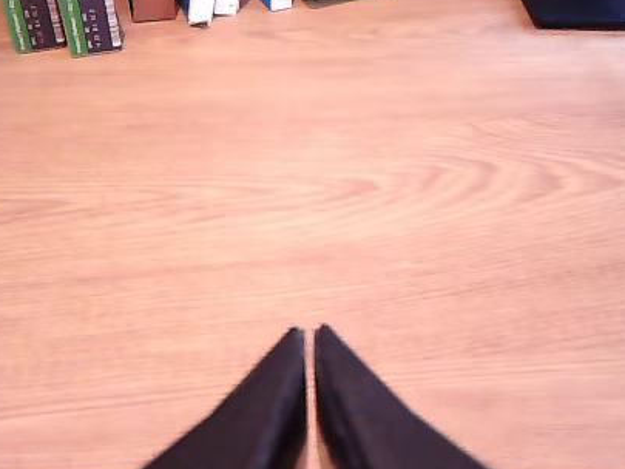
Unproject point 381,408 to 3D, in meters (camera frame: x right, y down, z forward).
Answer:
(0.010, 0.024, 0.099)

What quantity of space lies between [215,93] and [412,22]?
16.1cm

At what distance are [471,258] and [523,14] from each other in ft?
0.848

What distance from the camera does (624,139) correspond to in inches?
14.93

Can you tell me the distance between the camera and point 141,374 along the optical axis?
0.260 m

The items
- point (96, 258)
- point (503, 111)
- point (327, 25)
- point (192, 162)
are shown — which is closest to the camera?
point (96, 258)

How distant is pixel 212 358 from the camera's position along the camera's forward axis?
0.872ft

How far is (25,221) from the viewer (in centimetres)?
31.8

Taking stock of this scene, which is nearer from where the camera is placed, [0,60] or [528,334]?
[528,334]

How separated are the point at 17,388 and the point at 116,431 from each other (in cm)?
4.3

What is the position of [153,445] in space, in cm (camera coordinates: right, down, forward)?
(-5.4, 7.1, 23.9)

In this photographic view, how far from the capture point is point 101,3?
0.412 meters

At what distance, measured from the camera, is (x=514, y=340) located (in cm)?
27.7

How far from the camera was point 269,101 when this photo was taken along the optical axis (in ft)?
1.311

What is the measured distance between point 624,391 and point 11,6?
0.380 m

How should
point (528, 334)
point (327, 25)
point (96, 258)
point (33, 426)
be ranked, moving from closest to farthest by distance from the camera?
1. point (33, 426)
2. point (528, 334)
3. point (96, 258)
4. point (327, 25)

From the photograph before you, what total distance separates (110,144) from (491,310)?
210 millimetres

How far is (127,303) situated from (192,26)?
0.247 m

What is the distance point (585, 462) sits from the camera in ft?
0.788

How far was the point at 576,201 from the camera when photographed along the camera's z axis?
0.340 m

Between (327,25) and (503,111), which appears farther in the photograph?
(327,25)

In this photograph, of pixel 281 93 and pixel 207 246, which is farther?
pixel 281 93

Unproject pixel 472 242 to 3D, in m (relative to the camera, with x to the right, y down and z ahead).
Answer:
(0.072, 0.004, 0.316)
